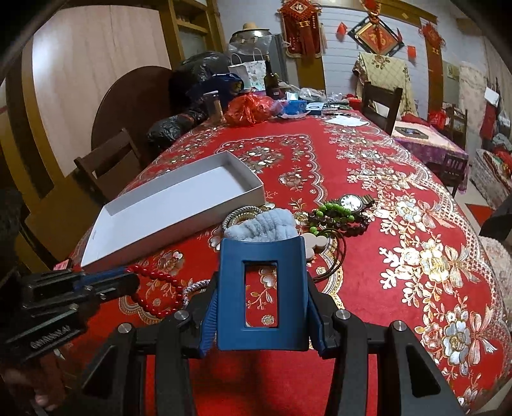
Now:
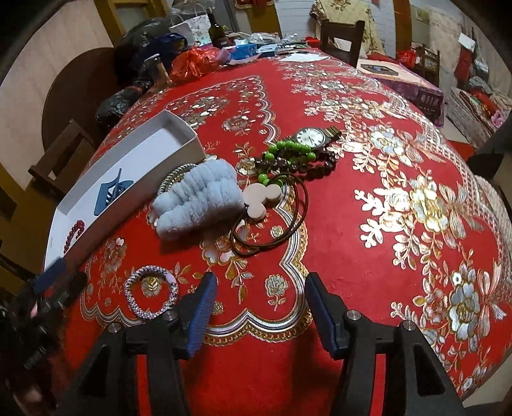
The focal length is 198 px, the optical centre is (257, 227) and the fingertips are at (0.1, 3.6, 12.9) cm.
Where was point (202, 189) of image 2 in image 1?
[271, 230]
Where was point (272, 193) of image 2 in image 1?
[320, 242]
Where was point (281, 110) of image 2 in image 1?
[328, 173]
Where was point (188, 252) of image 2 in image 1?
[249, 275]
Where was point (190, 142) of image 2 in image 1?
[257, 189]
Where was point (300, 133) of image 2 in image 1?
[344, 198]
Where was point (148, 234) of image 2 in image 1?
[209, 255]
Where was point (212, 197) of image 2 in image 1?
[280, 237]
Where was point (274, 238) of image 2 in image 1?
[318, 275]
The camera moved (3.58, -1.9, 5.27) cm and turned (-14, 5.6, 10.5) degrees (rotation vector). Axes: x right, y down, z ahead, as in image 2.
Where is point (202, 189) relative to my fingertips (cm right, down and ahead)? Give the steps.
Match in image 1: (271, 230)
Lens distortion: small
Corrected for the turn = (271, 230) rotated by (14, -5.6, -10.5) degrees = (248, 180)
Shift in x = 248 - 202 = 46 px
Pixels from centre = 248 - 257 = -9 px
Depth = (focal length * move right - pixels from centre * move ahead) / shift = (198 * 3.58 - (-9) * 5.27) / 46 = (708.84 - (-47.43)) / 46 = 756.27 / 46 = 16.4 cm
Right of the camera ≈ -4.8 cm
Down from the camera ≈ -3.2 cm
From the fingertips = (right, down, depth) - fingertips = (-4.8, -3.2, 16.4) - (0.1, 3.6, 12.9) = (-4.9, -6.8, 3.5) cm
Between the fingers? no
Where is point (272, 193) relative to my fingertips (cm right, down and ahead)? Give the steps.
Match in image 1: (320, 242)
Lens distortion: too large to triangulate
Estimated depth ≈ 17.2 cm
Right of the camera = (x - centre x) * depth / focal length = (272 - 257) * 17.2 / 198 = 1.3 cm
Down from the camera = (y - centre y) * depth / focal length = (193 - 227) * 17.2 / 198 = -3.0 cm
From the fingertips = (right, down, depth) - fingertips = (1.3, -3.0, 17.2) - (0.1, 3.6, 12.9) = (1.2, -6.6, 4.3) cm
Between the fingers? no
